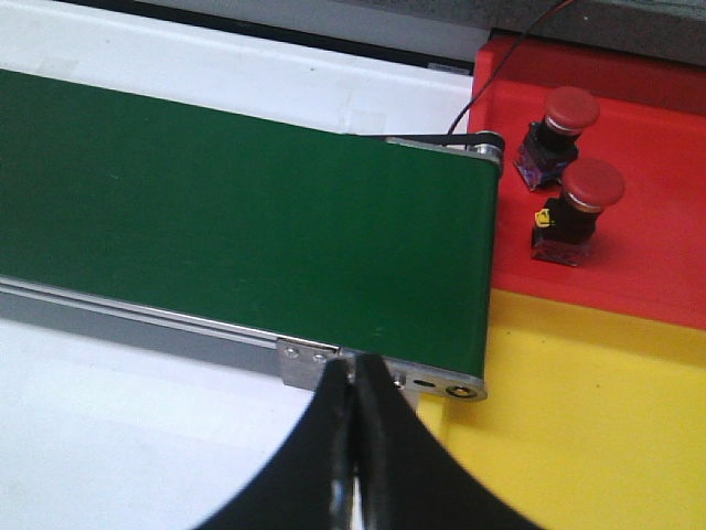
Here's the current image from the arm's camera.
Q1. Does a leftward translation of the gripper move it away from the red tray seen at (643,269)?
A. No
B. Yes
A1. B

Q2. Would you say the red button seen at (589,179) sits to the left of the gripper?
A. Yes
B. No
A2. B

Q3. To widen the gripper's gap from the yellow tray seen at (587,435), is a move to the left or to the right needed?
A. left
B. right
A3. A

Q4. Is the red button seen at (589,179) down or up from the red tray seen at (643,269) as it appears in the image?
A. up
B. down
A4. A

